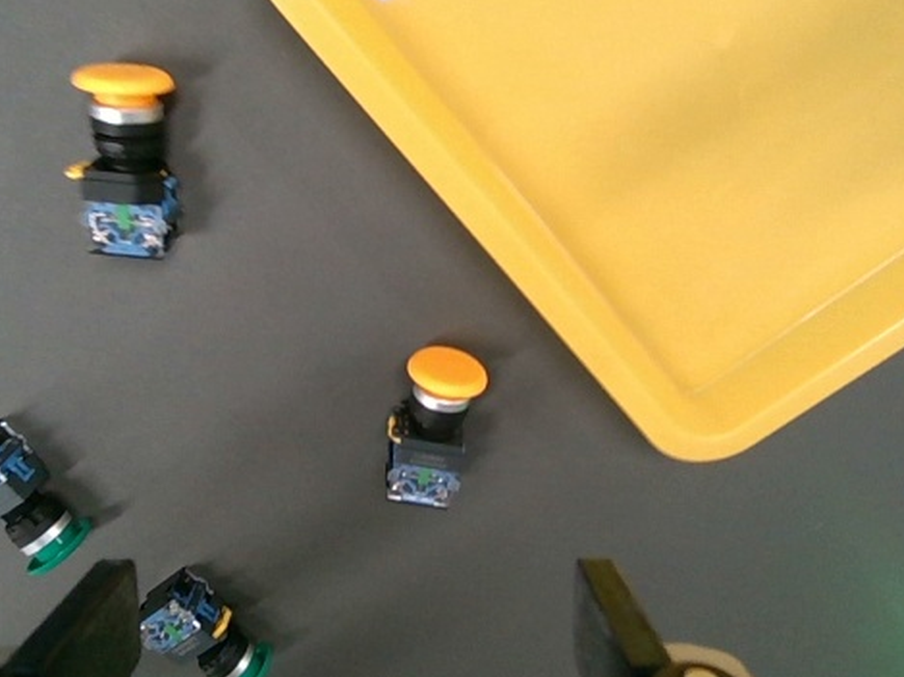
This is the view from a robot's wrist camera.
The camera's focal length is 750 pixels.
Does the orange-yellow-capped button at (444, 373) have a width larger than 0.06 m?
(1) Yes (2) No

(2)

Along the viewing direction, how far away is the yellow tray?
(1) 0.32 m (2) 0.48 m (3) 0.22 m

(1)

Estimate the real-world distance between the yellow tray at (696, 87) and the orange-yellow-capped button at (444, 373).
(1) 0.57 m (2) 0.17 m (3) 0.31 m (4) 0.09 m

(2)

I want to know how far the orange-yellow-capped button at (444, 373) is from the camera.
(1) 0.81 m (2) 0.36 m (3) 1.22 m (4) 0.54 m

(2)

